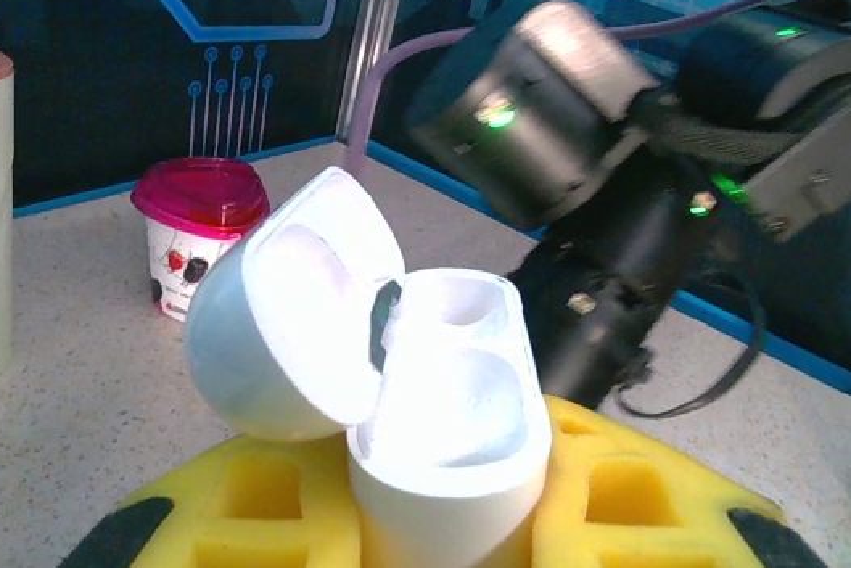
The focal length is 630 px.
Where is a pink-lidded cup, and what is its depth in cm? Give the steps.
Location: (201, 203)
Endpoints: (150, 264), (234, 160)
Apparent span = √((234 - 150)² + (264 - 160)²) = 134 px
Physical span ≈ 10.0 cm
Depth = focal length × physical span / apparent span = 630 × 10.0 / 134 = 47.0 cm
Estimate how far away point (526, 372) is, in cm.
7.2
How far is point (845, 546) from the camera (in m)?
0.443
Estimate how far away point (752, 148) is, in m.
0.196
